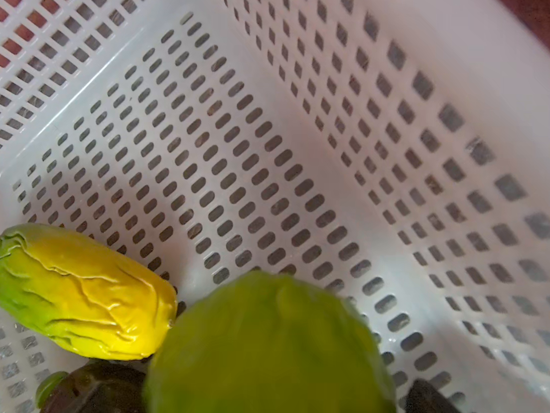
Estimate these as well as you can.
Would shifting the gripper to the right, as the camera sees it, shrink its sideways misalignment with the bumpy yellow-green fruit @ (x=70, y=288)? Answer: no
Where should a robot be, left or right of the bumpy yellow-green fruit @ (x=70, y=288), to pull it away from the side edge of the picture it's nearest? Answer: right
